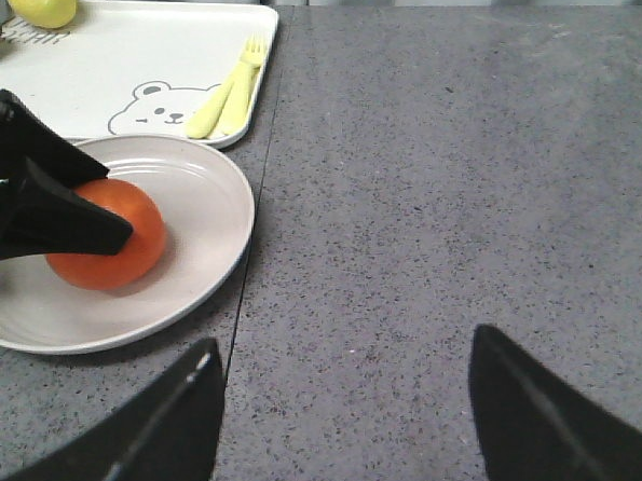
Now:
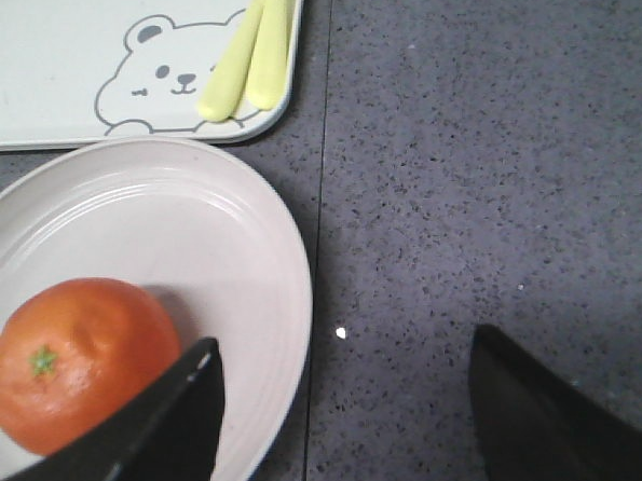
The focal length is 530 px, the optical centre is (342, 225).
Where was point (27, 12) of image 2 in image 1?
[60, 70]
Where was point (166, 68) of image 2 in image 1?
[162, 109]
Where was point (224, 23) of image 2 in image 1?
[206, 89]
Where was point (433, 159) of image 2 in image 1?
[336, 168]
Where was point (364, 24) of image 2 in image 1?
[299, 100]
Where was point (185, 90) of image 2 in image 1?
[174, 121]
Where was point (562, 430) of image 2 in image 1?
on the gripper
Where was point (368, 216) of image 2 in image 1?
[293, 194]
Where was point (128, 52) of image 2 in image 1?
[135, 99]
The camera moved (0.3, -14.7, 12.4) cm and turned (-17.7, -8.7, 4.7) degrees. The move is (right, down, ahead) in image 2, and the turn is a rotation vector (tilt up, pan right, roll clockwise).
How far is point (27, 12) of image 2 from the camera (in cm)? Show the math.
Match in image 1: (60, 70)
Lens distortion: small
Without the rotation = (60, 70) rotated by (17.7, 8.7, -4.7) degrees = (106, -88)
Shift in y = -88 − 12 = -100 px
Pixels from centre = -88 − 225 = -313 px
Depth = (focal length × move down − pixels from centre × move ahead) ÷ shift = (530 × (-14.7) − (-313) × 12.4) ÷ (-100) = (-7791 − (-3881.2)) ÷ (-100) = -3909.8 ÷ (-100) = 39.1 cm
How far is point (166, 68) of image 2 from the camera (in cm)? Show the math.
Match in image 1: (162, 109)
Lens distortion: small
Without the rotation = (162, 109) rotated by (17.7, 8.7, -4.7) degrees = (216, -58)
Shift in y = -58 − 68 = -126 px
Pixels from centre = -58 − 225 = -283 px
Depth = (focal length × move down − pixels from centre × move ahead) ÷ shift = (530 × (-14.7) − (-283) × 12.4) ÷ (-126) = (-7791 − (-3509.2)) ÷ (-126) = -4281.8 ÷ (-126) = 34.0 cm
